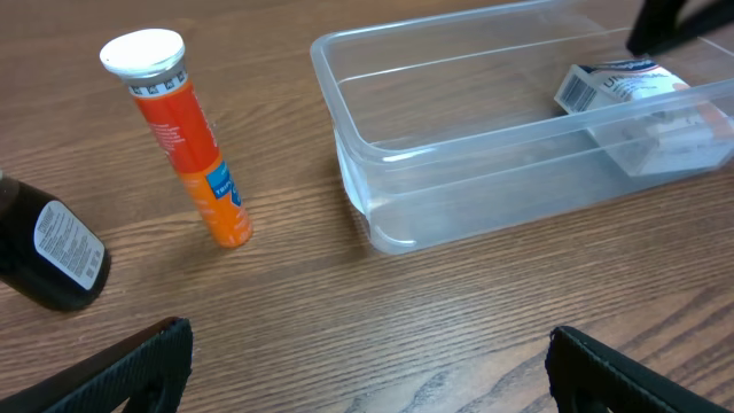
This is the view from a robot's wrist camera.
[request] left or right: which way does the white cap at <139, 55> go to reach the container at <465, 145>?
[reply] right
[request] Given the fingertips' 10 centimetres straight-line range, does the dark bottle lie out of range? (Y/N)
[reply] Y.
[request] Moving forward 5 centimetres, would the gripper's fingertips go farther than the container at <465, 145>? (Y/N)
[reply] N.
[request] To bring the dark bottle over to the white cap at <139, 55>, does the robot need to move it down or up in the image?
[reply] up
